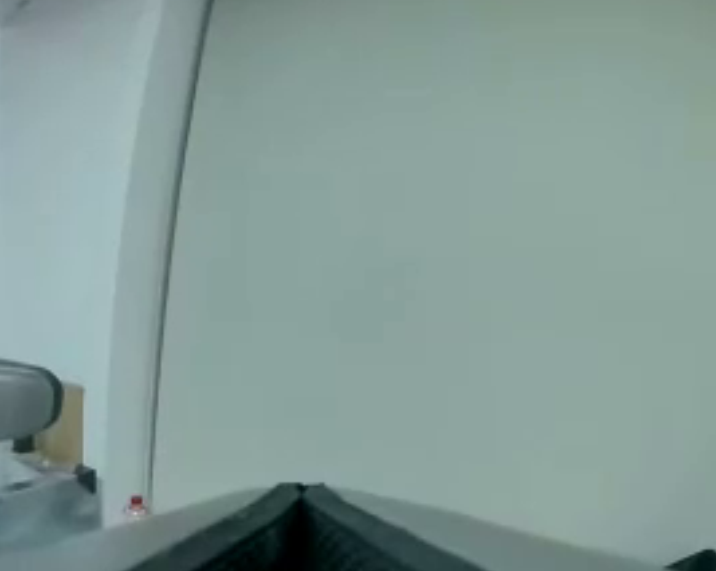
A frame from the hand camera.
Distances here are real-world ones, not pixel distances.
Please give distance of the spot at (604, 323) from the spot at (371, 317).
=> In the real scene, the spot at (604, 323) and the spot at (371, 317) are separated by 551 mm, point to point.
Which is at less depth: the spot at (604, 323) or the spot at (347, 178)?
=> Checking the spot at (604, 323) against the spot at (347, 178), the one with less depth is the spot at (604, 323).
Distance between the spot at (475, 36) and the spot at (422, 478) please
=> Taking depth into account, the spot at (475, 36) and the spot at (422, 478) are 1177 mm apart.
